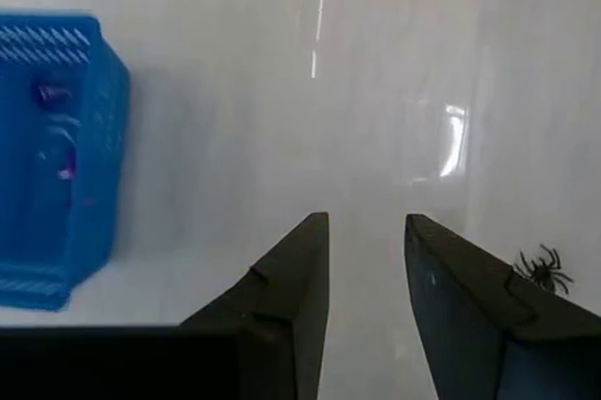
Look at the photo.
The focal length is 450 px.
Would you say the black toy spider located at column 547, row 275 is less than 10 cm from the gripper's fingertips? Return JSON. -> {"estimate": false}
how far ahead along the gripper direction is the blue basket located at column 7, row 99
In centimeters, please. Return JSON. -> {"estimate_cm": 18.5}
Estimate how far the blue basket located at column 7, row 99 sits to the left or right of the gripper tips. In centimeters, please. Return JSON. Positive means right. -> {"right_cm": -21.8}
